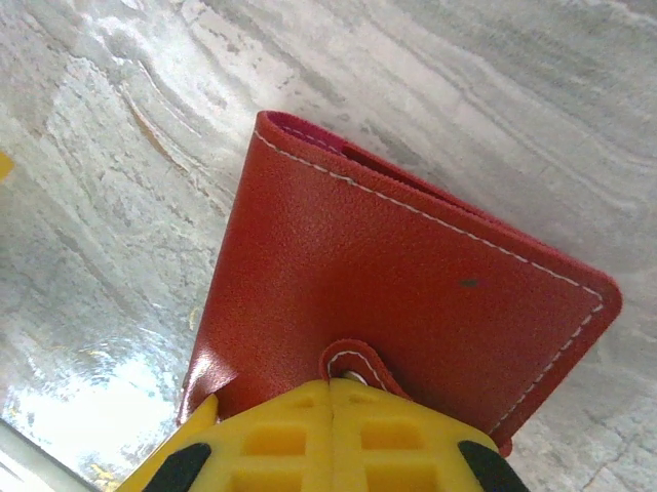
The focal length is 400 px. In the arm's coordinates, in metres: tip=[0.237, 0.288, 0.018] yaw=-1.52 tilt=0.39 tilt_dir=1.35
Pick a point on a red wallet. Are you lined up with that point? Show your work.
Red wallet: at (354, 267)
Spot straight below the gripper: (353, 362)
Offset right in the image ≈ 0.006 m
Offset up in the image ≈ 0.034 m
Image right, in the arm's axes = (cos(yaw), sin(yaw)) = (cos(-1.52), sin(-1.52)) = (0.051, -0.999)
Image up, in the arm's axes = (-sin(yaw), cos(yaw)) = (0.999, 0.051)
Move = offset right × image right + offset up × image up = 0.006 × (0.051, -0.999) + 0.034 × (0.999, 0.051) = (0.034, -0.004) m
New position = tip + move = (0.237, 0.288) + (0.034, -0.004) = (0.271, 0.284) m
Distance to move = √(0.034² + (-0.004)²) = 0.034 m
Lined up (within 0.02 m)? 0.034 ≥ 0.02, so no
